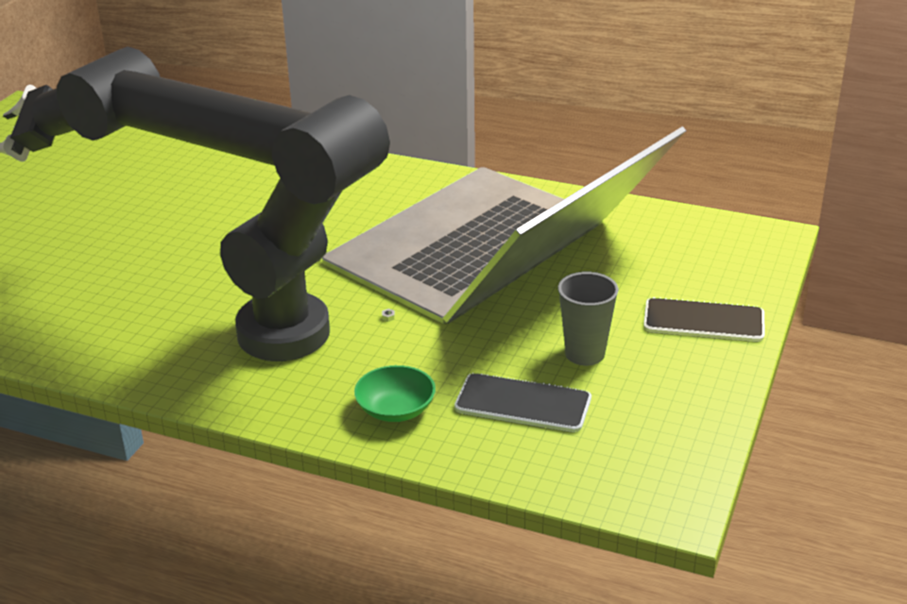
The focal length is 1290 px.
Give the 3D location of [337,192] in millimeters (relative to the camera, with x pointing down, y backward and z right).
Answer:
(-121, -1418, -127)

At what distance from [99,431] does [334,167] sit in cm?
140.1

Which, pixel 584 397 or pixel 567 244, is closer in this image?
pixel 584 397

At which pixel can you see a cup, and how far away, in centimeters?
(587, 315), 154.2 centimeters

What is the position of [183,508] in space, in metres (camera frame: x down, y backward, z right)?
(0.400, -2.496, -0.523)

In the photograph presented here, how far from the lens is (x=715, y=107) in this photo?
3842 mm

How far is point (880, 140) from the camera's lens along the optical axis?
266.4 centimetres

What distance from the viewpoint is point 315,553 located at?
7.835 ft

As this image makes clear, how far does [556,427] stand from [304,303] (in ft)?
1.183

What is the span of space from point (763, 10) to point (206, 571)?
7.461 feet

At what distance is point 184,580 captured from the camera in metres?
2.336

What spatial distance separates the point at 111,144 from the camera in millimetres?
2119

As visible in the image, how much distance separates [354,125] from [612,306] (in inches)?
15.16

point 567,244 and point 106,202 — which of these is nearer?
point 567,244

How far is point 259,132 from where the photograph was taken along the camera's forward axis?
4.787 feet

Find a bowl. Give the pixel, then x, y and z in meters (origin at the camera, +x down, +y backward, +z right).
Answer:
[395, 393], at (0.110, -1.549, -0.070)

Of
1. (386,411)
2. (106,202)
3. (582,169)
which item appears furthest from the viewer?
(582,169)

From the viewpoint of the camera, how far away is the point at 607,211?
1834 mm

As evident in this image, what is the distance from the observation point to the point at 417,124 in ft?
10.197
